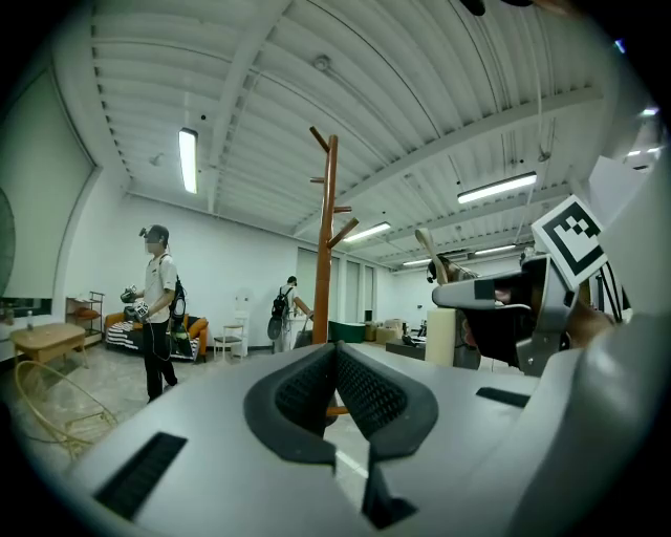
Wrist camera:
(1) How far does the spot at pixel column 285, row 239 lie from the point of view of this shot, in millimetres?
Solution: Around 4664 millimetres
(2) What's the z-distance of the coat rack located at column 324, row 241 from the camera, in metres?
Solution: Around 0.400 metres
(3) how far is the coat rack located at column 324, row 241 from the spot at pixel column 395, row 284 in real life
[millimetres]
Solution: Around 7212 millimetres
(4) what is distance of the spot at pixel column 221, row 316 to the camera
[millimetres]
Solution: Around 3281 millimetres
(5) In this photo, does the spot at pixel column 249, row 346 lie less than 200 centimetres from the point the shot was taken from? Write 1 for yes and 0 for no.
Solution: 0
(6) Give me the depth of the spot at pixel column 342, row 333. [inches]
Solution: Around 202.4 inches
